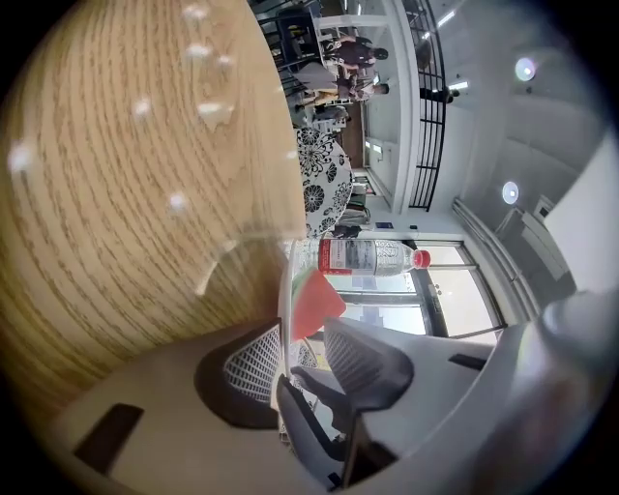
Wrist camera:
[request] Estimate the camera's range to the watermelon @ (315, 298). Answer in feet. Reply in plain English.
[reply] 0.4 ft or so.
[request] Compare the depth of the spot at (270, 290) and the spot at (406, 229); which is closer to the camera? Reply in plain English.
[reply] The spot at (270, 290) is closer.
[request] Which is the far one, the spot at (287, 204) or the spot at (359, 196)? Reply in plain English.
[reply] It's the spot at (359, 196).
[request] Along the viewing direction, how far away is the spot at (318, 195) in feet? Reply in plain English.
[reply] Close to 1.7 ft.
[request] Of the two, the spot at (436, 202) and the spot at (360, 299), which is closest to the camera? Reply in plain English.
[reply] the spot at (360, 299)
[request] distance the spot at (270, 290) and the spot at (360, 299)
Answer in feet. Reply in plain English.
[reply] Straight line: 9.1 ft.
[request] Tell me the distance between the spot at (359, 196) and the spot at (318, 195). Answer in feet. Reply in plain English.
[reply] Looks like 12.5 ft.
